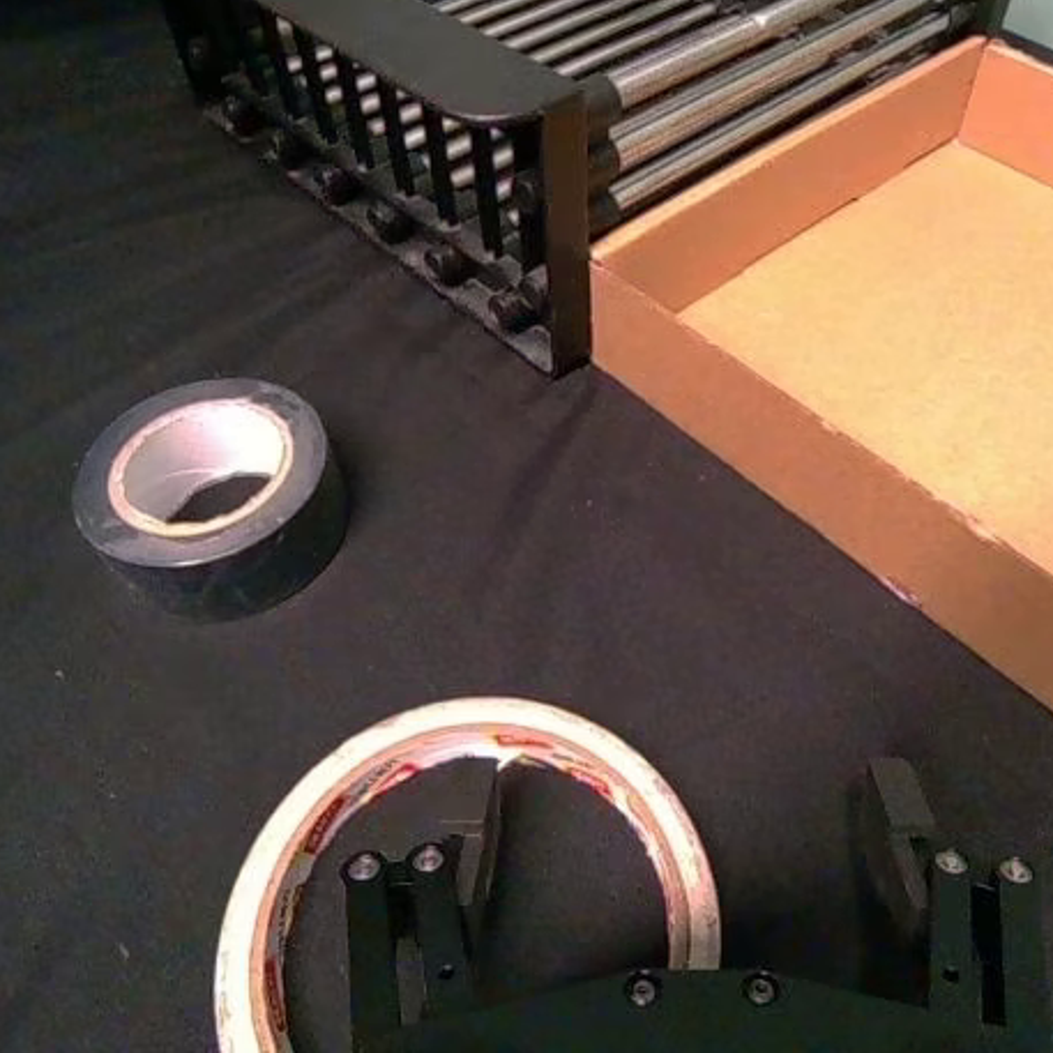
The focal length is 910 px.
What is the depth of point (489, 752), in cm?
19.8
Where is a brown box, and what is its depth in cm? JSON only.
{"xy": [922, 581], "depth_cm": 21.7}
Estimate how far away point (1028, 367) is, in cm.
28.0
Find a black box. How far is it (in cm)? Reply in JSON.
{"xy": [395, 67], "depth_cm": 21.3}
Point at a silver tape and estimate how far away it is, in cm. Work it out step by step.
Pixel: (261, 565)
Endpoints: (102, 556), (331, 442)
Size in the image = √((331 − 102)² + (556 − 442)²) = 256 px
True size ≈ 5.6 cm
Distance = focal length × true size ÷ size in the image = 910 × 5.6 ÷ 256 = 19.9 cm
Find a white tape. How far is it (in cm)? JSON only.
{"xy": [512, 729], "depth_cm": 19.7}
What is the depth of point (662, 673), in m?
0.212
